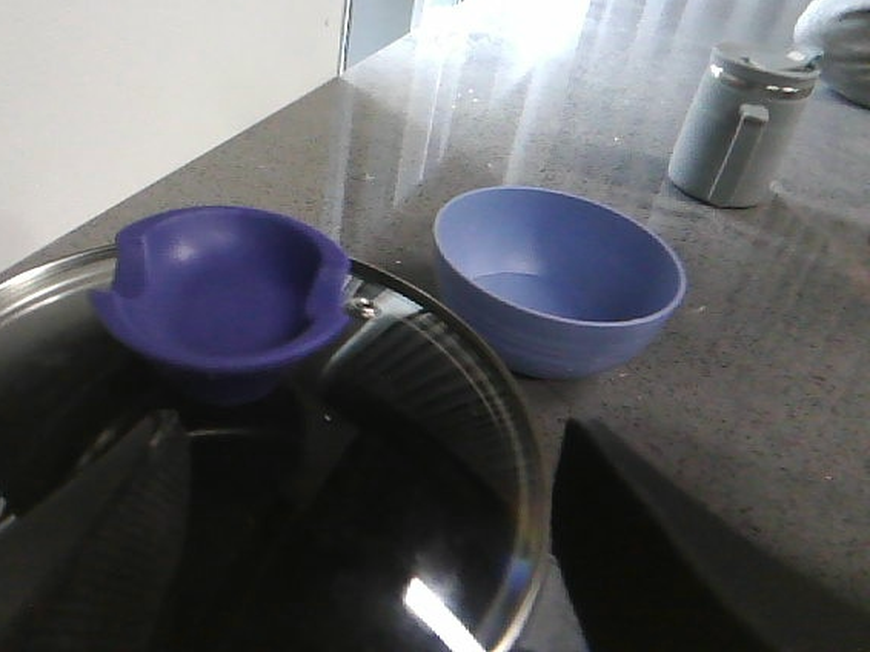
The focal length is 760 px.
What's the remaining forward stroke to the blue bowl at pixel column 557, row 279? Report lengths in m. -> 0.380
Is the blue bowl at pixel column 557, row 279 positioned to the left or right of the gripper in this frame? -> right
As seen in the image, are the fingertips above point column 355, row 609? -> yes
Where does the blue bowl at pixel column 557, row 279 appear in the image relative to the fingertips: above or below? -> above
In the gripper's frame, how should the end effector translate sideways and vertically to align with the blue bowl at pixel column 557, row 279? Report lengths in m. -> right by 0.127; down by 0.127
